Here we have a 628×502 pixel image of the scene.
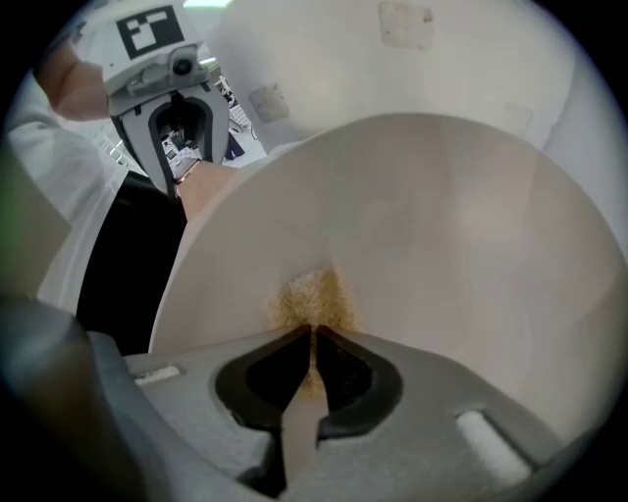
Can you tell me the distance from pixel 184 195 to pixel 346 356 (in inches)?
6.68

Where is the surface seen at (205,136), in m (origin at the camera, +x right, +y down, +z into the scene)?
(-0.108, -0.113, 0.104)

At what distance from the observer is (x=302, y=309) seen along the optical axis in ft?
0.386

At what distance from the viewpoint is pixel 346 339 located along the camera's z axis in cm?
8.2

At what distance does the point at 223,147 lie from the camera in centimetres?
11.6

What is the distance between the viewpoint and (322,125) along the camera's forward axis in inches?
7.24

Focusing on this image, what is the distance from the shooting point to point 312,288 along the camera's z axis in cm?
12.3

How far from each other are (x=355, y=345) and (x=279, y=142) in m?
0.300

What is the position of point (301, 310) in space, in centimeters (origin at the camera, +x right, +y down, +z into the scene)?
(-1.2, 4.9, 11.7)

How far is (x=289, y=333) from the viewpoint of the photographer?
0.094 m

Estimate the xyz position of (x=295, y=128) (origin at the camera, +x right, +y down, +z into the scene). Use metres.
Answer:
(-0.032, -0.196, 0.196)

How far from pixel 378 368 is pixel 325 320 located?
6.7 cm

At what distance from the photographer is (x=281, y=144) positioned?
226mm

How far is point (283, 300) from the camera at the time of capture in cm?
12.2

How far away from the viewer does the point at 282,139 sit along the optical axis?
0.714 ft
